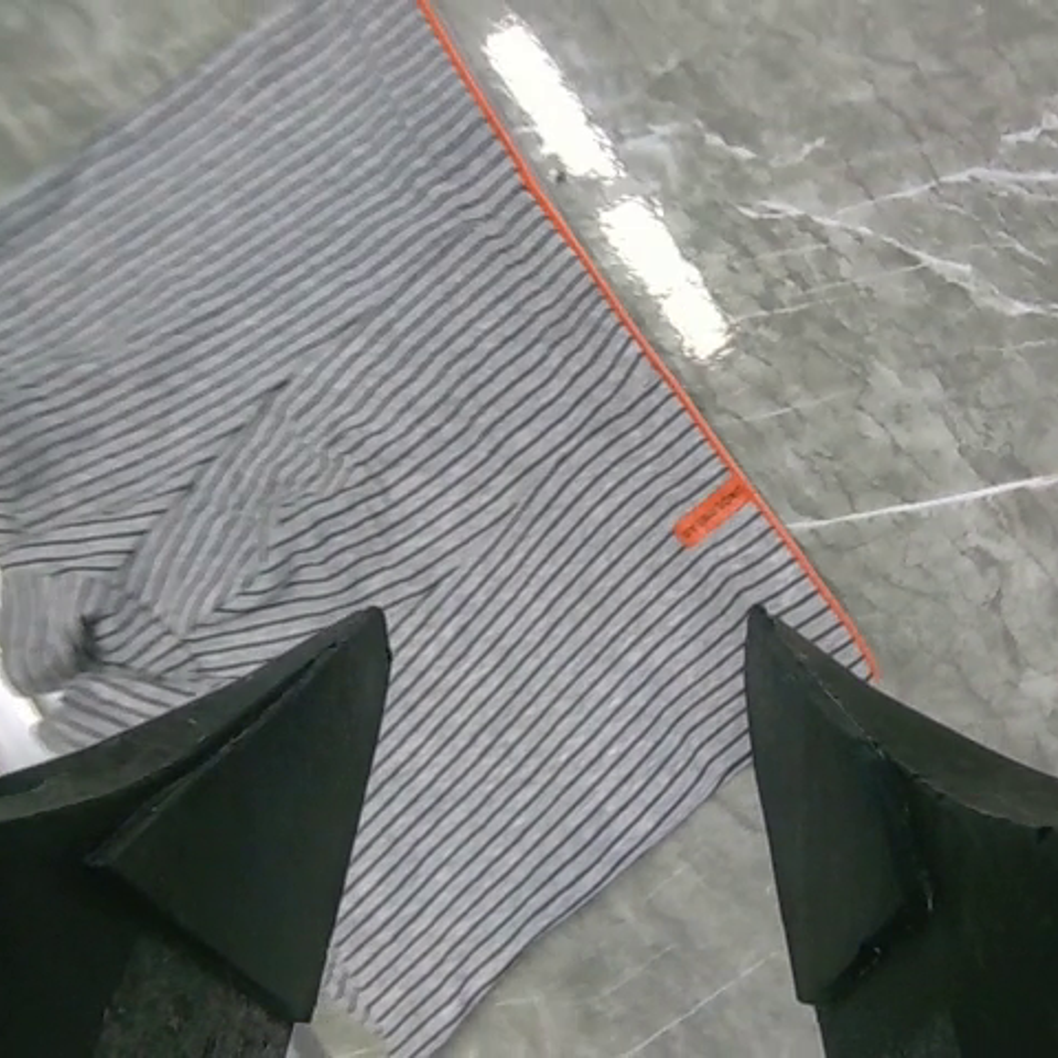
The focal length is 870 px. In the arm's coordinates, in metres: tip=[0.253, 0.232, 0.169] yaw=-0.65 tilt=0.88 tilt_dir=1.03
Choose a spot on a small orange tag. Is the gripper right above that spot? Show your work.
Small orange tag: pixel (708, 523)
Going straight down, the gripper lands at: (642, 576)
Offset right in the picture ≈ 0.023 m
Offset up in the picture ≈ 0.019 m
Picture right, in the arm's axes = (cos(yaw), sin(yaw)) = (cos(-0.65), sin(-0.65)) = (0.796, -0.605)
Picture up, in the arm's axes = (-sin(yaw), cos(yaw)) = (0.605, 0.796)
Move = offset right × picture right + offset up × picture up = 0.023 × (0.796, -0.605) + 0.019 × (0.605, 0.796) = (0.030, 0.001) m
Target = tip + move = (0.253, 0.232) + (0.030, 0.001) = (0.283, 0.233) m
Length of the move = √(0.030² + 0.001²) = 0.030 m
Lined up (within 0.02 m)? 0.030 ≥ 0.02, so no
